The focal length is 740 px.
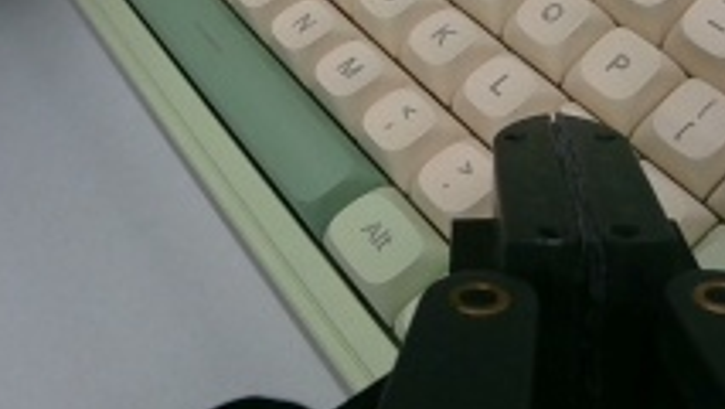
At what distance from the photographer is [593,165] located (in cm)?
8.8

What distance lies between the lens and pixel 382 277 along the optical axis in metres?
0.136

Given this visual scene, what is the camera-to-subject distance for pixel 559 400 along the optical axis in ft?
0.244

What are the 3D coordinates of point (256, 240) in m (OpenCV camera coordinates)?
(-0.020, 0.007, 0.157)

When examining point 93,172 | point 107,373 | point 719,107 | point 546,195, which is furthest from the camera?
point 93,172

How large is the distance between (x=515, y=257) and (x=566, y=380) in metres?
0.013

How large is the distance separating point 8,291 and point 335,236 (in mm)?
100

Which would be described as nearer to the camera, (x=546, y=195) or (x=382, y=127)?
(x=546, y=195)

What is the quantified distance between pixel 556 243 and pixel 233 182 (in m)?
0.103

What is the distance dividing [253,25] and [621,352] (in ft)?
0.430

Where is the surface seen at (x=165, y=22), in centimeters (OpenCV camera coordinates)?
(-4.7, -4.5, 18.8)

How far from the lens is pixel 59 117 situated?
0.738 feet

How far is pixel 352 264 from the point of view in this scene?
0.139 meters

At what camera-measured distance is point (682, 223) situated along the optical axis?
119 millimetres

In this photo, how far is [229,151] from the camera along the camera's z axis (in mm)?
168

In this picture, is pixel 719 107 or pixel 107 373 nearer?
pixel 719 107

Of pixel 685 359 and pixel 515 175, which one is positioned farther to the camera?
pixel 515 175

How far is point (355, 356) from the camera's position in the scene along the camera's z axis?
5.46 inches

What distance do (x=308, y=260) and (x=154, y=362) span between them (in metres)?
0.051

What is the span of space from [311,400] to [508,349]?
0.104m

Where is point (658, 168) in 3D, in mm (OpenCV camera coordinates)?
(54, -6, 129)

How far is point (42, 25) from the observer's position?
0.248 metres

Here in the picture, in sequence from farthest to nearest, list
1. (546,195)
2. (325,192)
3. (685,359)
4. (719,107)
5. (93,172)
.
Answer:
(93,172)
(325,192)
(719,107)
(546,195)
(685,359)
